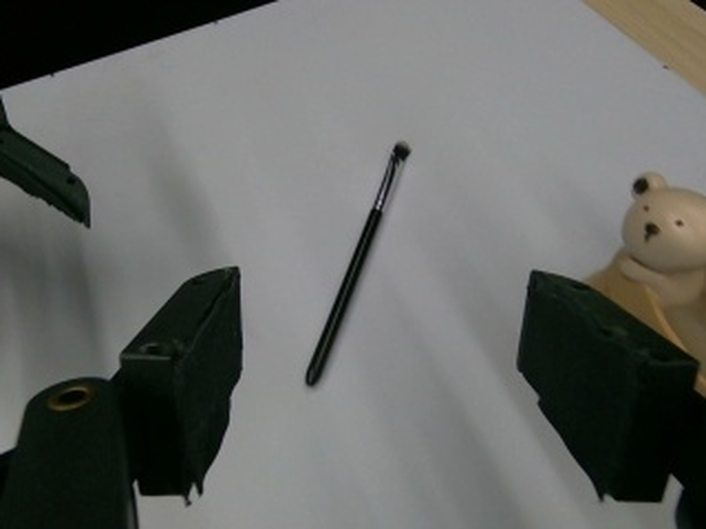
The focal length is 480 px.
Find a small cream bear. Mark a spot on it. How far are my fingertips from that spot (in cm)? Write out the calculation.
Where the fingertips would meet: at (372, 292), depth: about 11.2 cm
Small cream bear: at (680, 225), depth: about 13.9 cm
Ahead = object depth - fingertip depth = 13.9 - 11.2 = 2.7 cm
Right of the fingertips: about 9.2 cm
Down from the fingertips: about -1.8 cm
Straight-line distance = sqrt(ahead^2 + right^2 + down^2) = sqrt(2.7^2 + 9.2^2 + (-1.8)^2) = 9.8 cm
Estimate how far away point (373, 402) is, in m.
0.22
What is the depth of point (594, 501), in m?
0.19
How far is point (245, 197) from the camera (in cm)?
28.3
